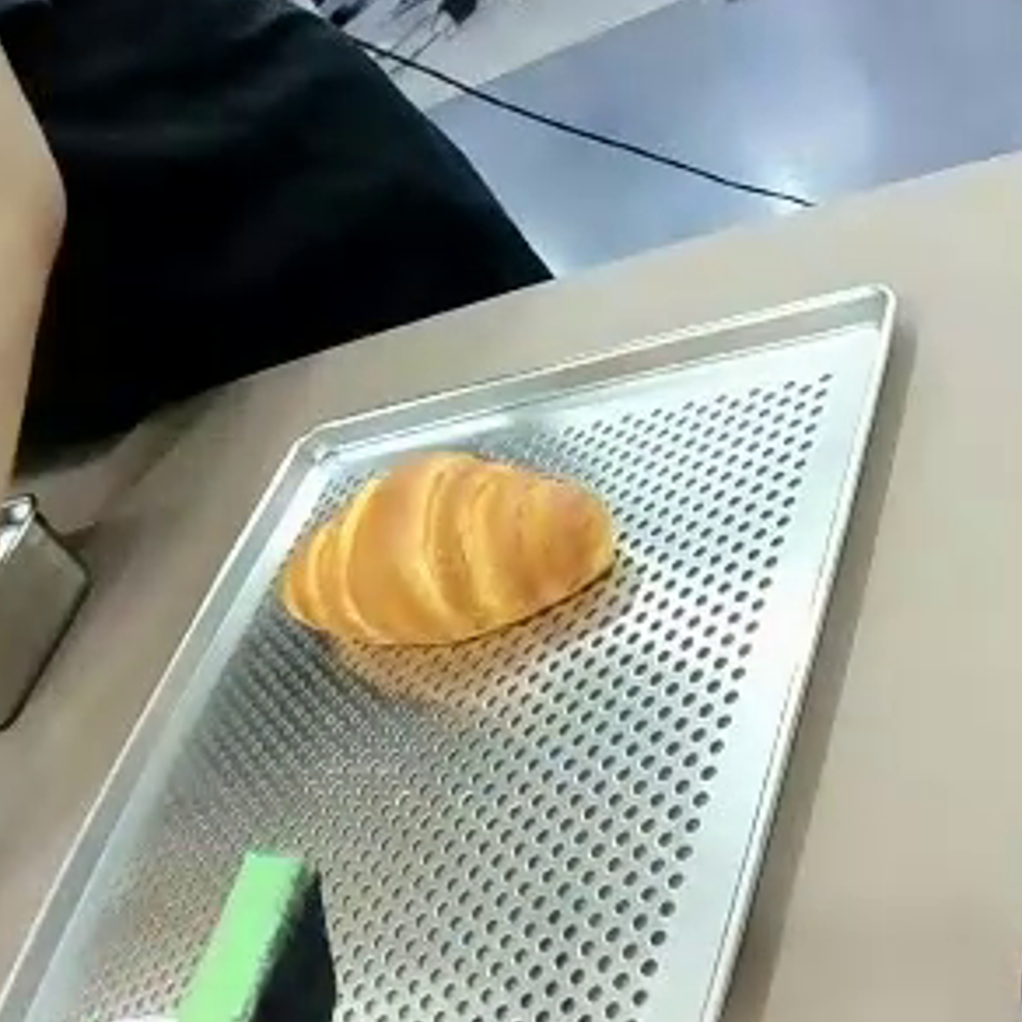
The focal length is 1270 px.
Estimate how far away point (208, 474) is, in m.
0.642
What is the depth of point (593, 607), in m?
0.409
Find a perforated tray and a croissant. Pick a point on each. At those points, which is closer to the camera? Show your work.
Perforated tray: at (533, 806), depth ≈ 36.2 cm
Croissant: at (453, 544), depth ≈ 40.4 cm
Compare the depths: 36.2 < 40.4
Closer: perforated tray
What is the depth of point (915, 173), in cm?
221.6
